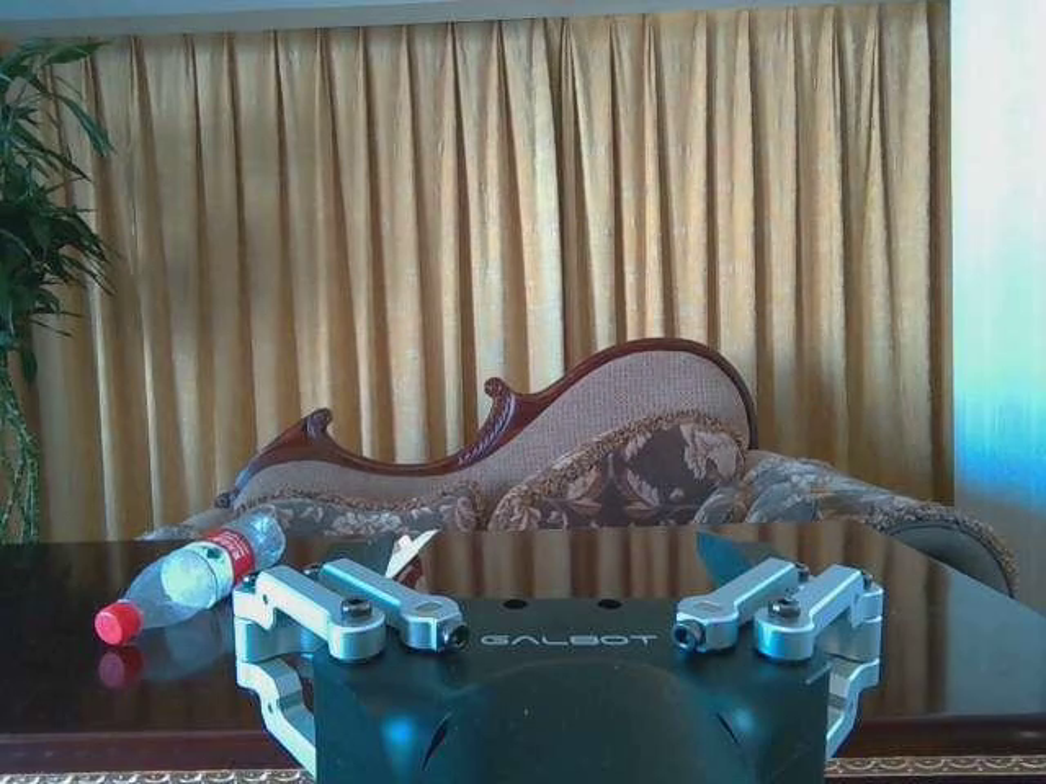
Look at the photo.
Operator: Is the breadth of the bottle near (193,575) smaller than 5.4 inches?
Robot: Yes.
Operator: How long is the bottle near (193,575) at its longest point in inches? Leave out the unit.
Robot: 7.9
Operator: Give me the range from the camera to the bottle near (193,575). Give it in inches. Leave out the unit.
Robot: 23.2
